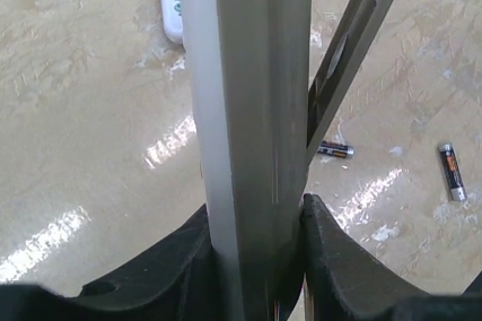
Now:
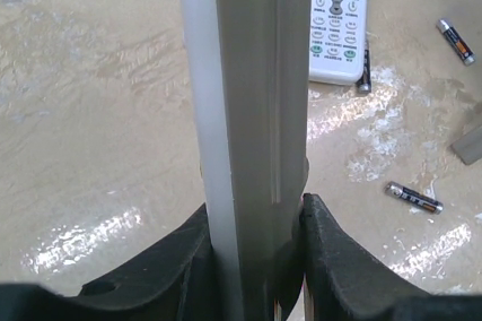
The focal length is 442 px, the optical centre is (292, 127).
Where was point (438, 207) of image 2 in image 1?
[349, 151]
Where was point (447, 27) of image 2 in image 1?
out of view
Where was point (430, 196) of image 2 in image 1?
[339, 141]
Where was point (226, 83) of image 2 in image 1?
moved
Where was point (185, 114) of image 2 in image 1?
[45, 112]
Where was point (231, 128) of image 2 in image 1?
moved
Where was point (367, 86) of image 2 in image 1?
hidden
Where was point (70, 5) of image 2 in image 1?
out of view
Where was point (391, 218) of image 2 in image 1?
hidden
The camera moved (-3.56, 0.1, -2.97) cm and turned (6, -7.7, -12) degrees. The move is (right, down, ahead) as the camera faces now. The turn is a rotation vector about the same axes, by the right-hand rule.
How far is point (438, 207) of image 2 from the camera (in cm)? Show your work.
In image 1: (349, 151)
Lens distortion: small
Without the rotation = (349, 151) rotated by (-6, 7.7, 12) degrees = (400, 217)
Disparity in x = 400 - 438 = -38 px
Pixels from centre = 400 - 292 = 108 px
Depth = (focal length * move right - pixels from centre * move ahead) / disparity = (442 * (-3.56) - 108 * (-2.97)) / (-38) = (-1573.52 - (-320.76)) / (-38) = -1252.76 / (-38) = 33.0 cm
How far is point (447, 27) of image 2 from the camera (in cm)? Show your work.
In image 1: out of view, so can't triangulate
Depth ≈ 35.9 cm
